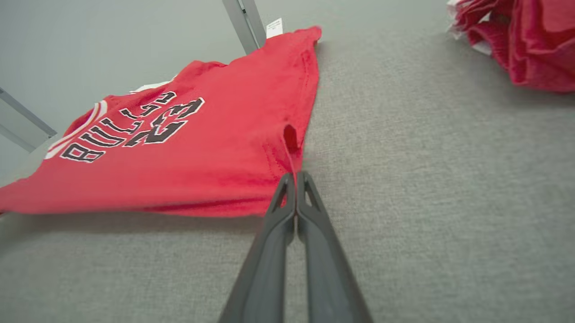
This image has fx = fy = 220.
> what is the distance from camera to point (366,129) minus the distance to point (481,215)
2.3 inches
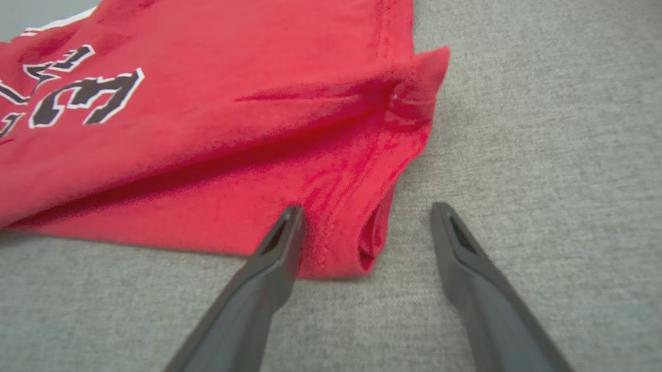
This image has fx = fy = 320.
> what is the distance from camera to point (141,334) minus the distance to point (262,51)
-2.6 inches
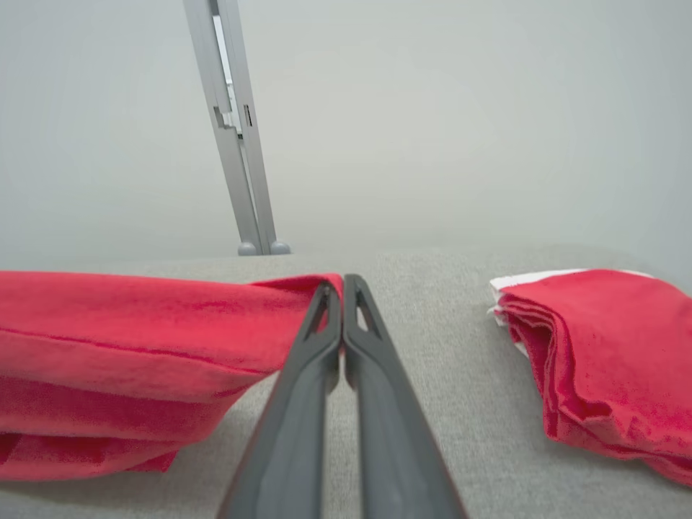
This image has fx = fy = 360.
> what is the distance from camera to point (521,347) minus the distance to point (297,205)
-16.6 inches
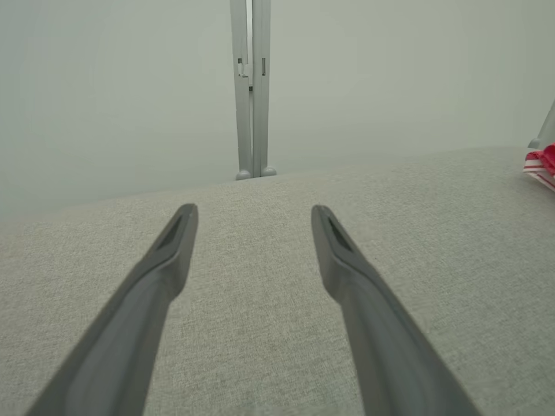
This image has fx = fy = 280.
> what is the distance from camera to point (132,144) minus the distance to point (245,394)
16.6 inches
